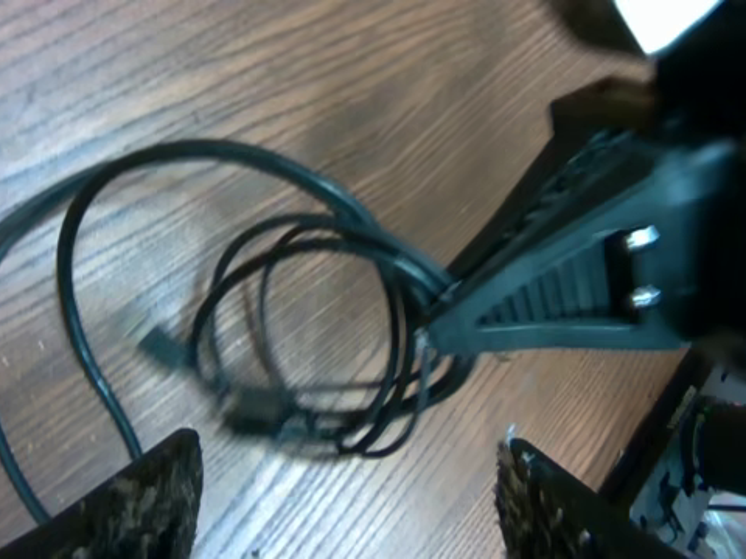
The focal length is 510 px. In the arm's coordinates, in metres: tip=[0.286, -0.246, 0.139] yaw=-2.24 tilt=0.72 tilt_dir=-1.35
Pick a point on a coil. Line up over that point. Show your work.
Coil: at (310, 336)
Where the gripper would land: (192, 378)
Error right in the picture ≈ 0.056 m
Error up in the picture ≈ 0.019 m
Picture right, in the arm's axes = (cos(yaw), sin(yaw)) = (cos(-2.24), sin(-2.24)) = (-0.620, -0.784)
Picture up, in the arm's axes = (-sin(yaw), cos(yaw)) = (0.784, -0.620)
Move = error right × picture right + error up × picture up = 0.056 × (-0.620, -0.784) + 0.019 × (0.784, -0.620) = (-0.020, -0.056) m
New position = tip + move = (0.286, -0.246) + (-0.020, -0.056) = (0.266, -0.302) m
Length of the move = √((-0.020)² + (-0.056)²) = 0.059 m
Lined up already (within 0.02 m)? 0.059 ≥ 0.02, so no
